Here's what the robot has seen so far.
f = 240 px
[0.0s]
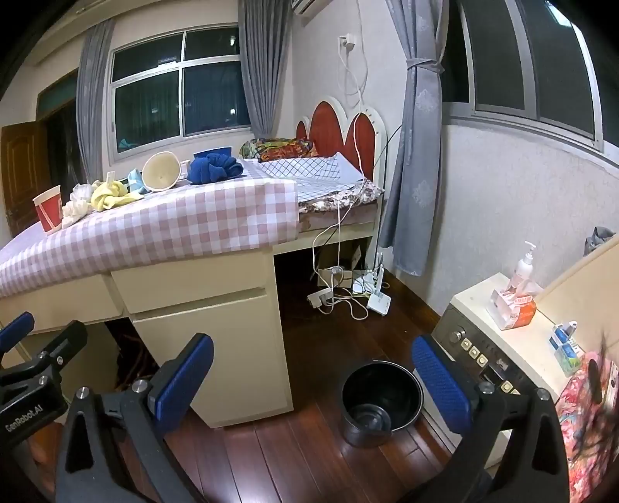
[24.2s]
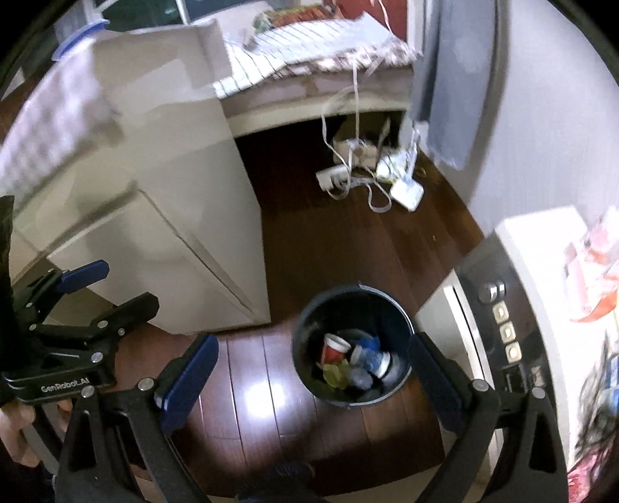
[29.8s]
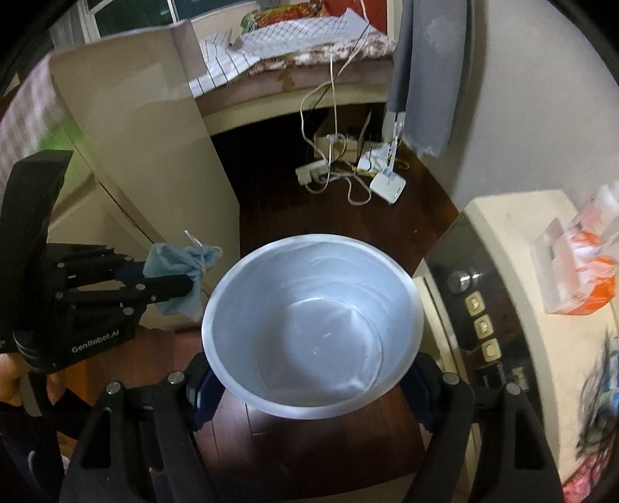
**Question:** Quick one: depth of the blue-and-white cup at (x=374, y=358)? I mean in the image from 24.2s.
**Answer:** 519 millimeters

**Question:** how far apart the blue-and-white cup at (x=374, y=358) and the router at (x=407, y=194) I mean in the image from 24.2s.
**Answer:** 602 millimeters

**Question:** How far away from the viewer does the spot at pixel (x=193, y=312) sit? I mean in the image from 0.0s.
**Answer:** 363 millimeters

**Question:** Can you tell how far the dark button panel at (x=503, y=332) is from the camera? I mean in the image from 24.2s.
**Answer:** 255 millimeters

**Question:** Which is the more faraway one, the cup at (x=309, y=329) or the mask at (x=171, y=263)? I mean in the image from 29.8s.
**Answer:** the mask

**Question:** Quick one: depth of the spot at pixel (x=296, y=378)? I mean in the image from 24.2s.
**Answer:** 594 millimeters

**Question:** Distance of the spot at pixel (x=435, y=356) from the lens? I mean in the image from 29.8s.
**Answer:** 327 millimeters

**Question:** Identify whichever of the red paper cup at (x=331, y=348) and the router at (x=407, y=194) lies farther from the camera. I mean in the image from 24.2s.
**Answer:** the router

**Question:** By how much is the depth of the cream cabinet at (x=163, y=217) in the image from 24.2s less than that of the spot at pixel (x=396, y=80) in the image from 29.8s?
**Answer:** 246 millimeters

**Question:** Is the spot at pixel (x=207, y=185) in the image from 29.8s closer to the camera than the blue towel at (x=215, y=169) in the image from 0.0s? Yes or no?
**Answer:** no

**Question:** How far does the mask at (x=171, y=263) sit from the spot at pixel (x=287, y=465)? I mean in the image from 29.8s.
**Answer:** 588 millimeters

